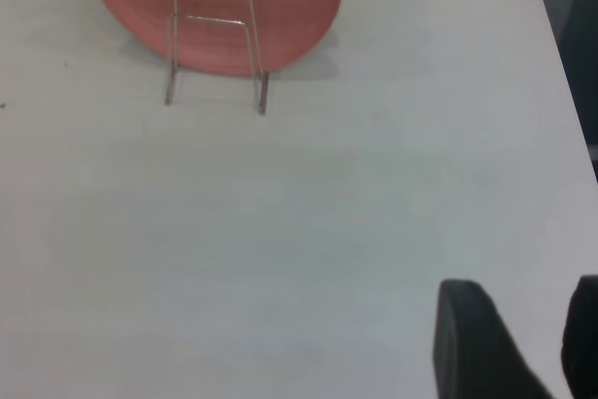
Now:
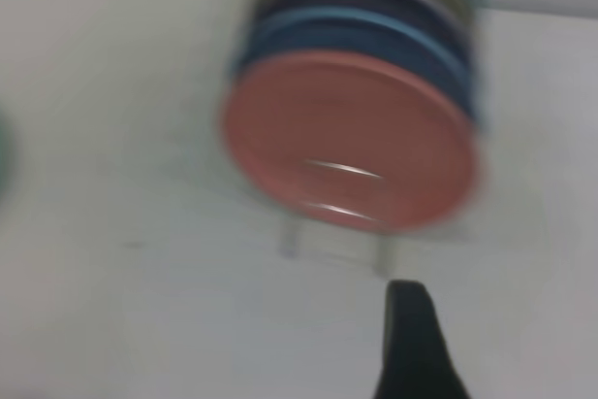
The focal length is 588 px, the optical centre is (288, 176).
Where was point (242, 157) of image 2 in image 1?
[113, 3]
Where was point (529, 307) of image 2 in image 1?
[395, 125]
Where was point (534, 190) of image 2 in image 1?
[393, 34]
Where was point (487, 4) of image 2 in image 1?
out of view
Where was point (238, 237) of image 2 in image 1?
[118, 91]
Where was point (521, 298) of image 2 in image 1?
[388, 119]
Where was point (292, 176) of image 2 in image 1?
[166, 24]
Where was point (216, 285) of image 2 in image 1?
[98, 134]
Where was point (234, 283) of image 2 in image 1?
[116, 131]
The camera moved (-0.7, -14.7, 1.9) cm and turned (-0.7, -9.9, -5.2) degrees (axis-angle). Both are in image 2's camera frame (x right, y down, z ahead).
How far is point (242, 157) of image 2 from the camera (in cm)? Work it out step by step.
Match in image 1: (113, 3)
Lens distortion: small
Corrected for the turn = (113, 3) rotated by (0.7, 9.9, 5.2) degrees = (235, -9)
Shift in y = -9 − 157 = -166 px
Pixels from centre = -9 − 176 = -185 px
Depth = (focal length × move down − pixels from centre × move ahead) ÷ shift = (588 × (-14.7) − (-185) × 1.9) ÷ (-166) = (-8643.6 − (-351.5)) ÷ (-166) = -8292.1 ÷ (-166) = 50.0 cm
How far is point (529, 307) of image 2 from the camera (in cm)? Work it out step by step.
Match in image 1: (395, 125)
Lens distortion: small
Corrected for the turn = (395, 125) rotated by (0.7, 9.9, 5.2) degrees = (509, 130)
Shift in y = 130 − 307 = -177 px
Pixels from centre = 130 − 176 = -46 px
Depth = (focal length × move down − pixels from centre × move ahead) ÷ shift = (588 × (-14.7) − (-46) × 1.9) ÷ (-177) = (-8643.6 − (-87.4)) ÷ (-177) = -8556.2 ÷ (-177) = 48.3 cm
